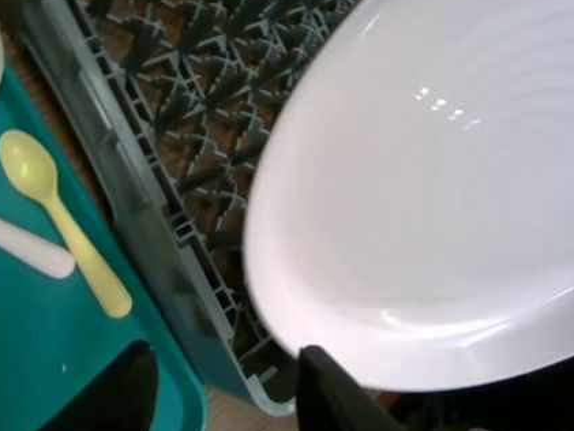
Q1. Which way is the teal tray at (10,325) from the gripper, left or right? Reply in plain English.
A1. Easy: left.

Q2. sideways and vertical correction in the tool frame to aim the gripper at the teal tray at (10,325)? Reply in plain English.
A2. It's 15.3 centimeters left and 14.1 centimeters down.

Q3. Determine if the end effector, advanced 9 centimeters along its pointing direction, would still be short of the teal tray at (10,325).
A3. Yes

